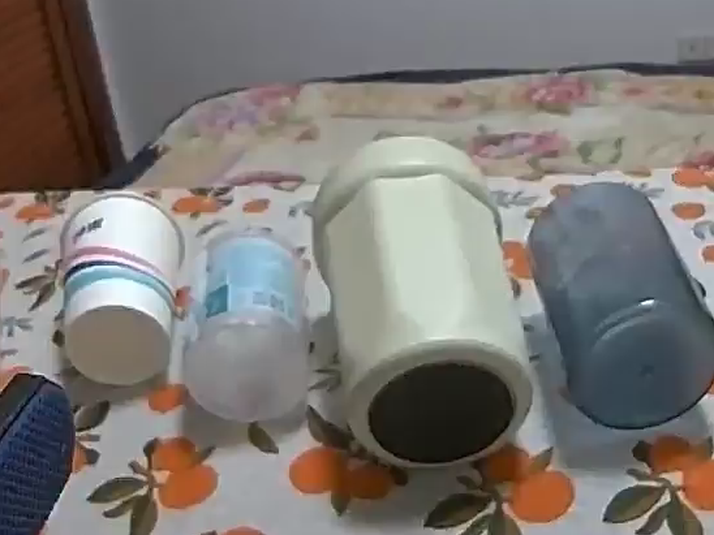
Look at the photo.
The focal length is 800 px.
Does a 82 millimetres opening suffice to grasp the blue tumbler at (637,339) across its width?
Yes.
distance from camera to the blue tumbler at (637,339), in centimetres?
I'd say 28.2 centimetres.
